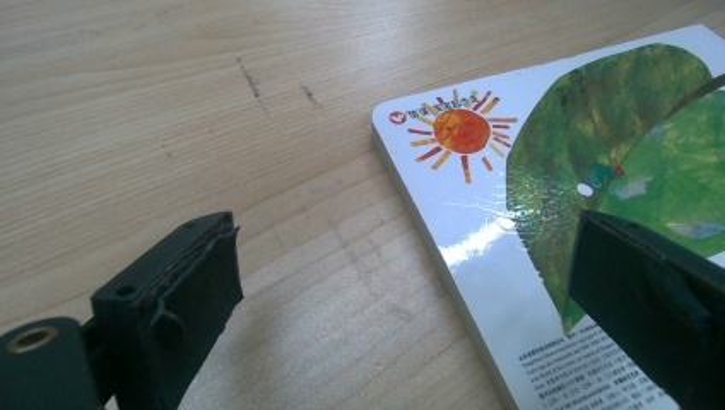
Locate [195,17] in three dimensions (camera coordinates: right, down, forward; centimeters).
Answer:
(-8.8, -9.9, 19.4)

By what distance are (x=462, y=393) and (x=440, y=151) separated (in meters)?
0.082

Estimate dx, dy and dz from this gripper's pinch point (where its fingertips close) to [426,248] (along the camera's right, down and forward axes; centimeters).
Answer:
(1.2, 0.8, 1.5)

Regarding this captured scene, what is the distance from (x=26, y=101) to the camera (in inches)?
6.19

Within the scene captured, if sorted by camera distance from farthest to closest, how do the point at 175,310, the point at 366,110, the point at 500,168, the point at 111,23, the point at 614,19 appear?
the point at 614,19, the point at 111,23, the point at 366,110, the point at 500,168, the point at 175,310

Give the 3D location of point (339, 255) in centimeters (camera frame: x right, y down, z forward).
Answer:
(-0.8, 1.7, 12.7)

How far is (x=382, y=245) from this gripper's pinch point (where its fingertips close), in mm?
18

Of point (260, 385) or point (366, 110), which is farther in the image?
point (366, 110)

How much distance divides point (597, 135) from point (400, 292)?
101 mm

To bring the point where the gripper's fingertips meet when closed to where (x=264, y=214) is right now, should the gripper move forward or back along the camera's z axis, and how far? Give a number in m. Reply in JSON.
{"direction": "forward", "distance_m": 0.020}

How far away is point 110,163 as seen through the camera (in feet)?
0.467

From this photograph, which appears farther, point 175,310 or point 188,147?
point 188,147

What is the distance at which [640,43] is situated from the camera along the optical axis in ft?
0.579

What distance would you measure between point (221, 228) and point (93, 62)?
5.85 inches

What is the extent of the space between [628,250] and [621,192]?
73 mm

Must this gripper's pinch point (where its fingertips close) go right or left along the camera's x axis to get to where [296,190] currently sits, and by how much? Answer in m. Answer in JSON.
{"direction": "left", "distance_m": 0.035}

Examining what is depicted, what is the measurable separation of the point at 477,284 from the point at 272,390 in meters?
0.067

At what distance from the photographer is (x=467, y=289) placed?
113mm

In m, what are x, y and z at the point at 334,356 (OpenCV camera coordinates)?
(-0.009, 0.045, 0.109)

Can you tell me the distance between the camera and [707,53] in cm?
17.2

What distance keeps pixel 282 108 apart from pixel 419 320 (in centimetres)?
10.5

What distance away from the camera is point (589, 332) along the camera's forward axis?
108mm

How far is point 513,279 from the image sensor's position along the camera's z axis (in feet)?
0.378

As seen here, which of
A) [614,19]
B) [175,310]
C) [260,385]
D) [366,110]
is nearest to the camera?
[175,310]

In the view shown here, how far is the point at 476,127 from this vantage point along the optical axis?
0.481 feet

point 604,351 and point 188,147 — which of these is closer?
point 604,351

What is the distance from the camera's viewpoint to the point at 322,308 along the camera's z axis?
0.117 metres
